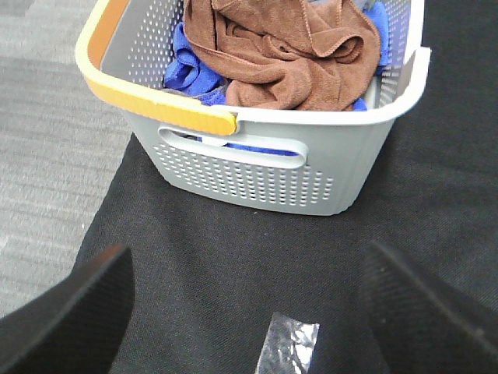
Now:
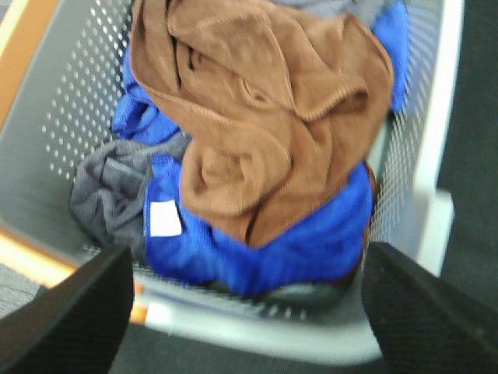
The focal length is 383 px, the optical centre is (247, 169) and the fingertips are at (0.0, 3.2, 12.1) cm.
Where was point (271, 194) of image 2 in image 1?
[298, 106]
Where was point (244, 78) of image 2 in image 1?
[272, 33]
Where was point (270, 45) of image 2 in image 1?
[293, 4]
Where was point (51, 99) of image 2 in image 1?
[130, 46]
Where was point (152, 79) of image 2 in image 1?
[197, 44]
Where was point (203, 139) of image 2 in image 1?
[241, 78]
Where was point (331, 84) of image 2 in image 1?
[337, 34]
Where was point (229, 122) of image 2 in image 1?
[261, 66]
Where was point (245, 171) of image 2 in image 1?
[276, 93]
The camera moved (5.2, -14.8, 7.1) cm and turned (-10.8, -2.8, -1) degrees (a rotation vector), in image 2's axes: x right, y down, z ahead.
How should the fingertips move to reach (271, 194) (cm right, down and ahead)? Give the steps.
Match in image 1: (298, 106)
Lens distortion: small
With the camera's turn undone = (298, 106) rotated by (10.8, 2.8, 1) degrees = (322, 29)
Shift in y = 29 - 194 = -165 px
Pixels from centre = 29 - 169 = -140 px
Depth = (focal length * move down - pixels from centre * move ahead) / shift = (383 * (-14.8) - (-140) * 7.1) / (-165) = (-5668.4 - (-994)) / (-165) = -4674.4 / (-165) = 28.3 cm
Right of the camera = (x - centre x) * depth / focal length = (271 - 247) * 28.3 / 383 = 1.8 cm
Down from the camera = (y - centre y) * depth / focal length = (194 - 169) * 28.3 / 383 = 1.8 cm
Offset = (right, down, depth) - fingertips = (1.8, 1.8, 28.3) - (0.0, 3.2, 12.1) = (1.8, -1.4, 16.2) cm
Between the fingers? no
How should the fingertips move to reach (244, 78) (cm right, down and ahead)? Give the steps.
Match in image 1: (272, 33)
Lens distortion: small
With the camera's turn undone = (272, 33) rotated by (10.8, 2.8, 1) degrees = (297, -55)
Shift in y = -55 - 78 = -133 px
Pixels from centre = -55 - 169 = -224 px
Depth = (focal length * move down - pixels from centre * move ahead) / shift = (383 * (-14.8) - (-224) * 7.1) / (-133) = (-5668.4 - (-1590.4)) / (-133) = -4078 / (-133) = 30.7 cm
Right of the camera = (x - centre x) * depth / focal length = (244 - 247) * 30.7 / 383 = -0.2 cm
Down from the camera = (y - centre y) * depth / focal length = (78 - 169) * 30.7 / 383 = -7.3 cm
Offset = (right, down, depth) - fingertips = (-0.2, -7.3, 30.7) - (0.0, 3.2, 12.1) = (-0.2, -10.5, 18.6) cm
Between the fingers? no
